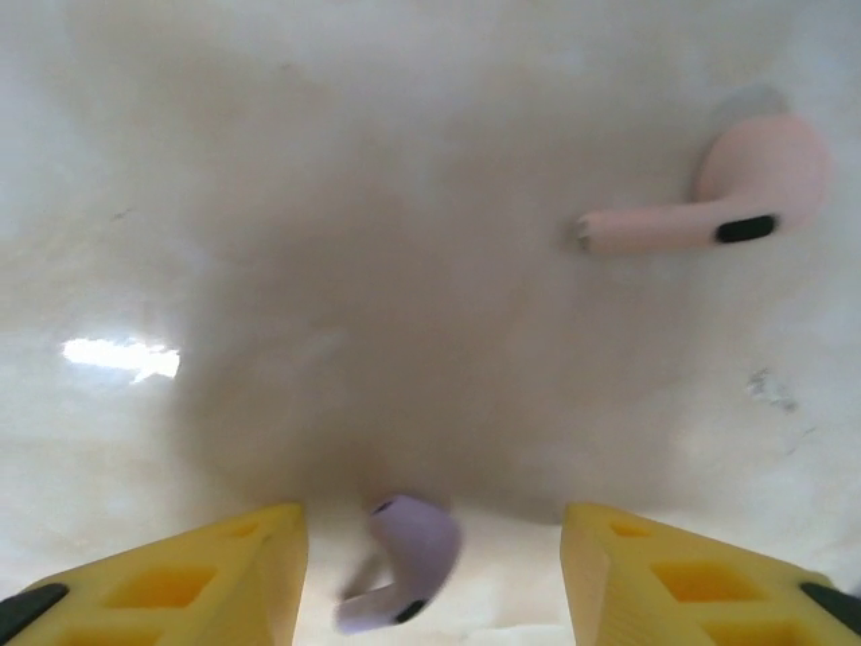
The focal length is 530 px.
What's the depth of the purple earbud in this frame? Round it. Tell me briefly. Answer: Seen from the camera, the purple earbud lies at a depth of 9 cm.
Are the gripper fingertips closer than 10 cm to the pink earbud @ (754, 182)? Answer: yes
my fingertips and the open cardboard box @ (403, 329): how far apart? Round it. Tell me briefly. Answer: I can't see the open cardboard box here.
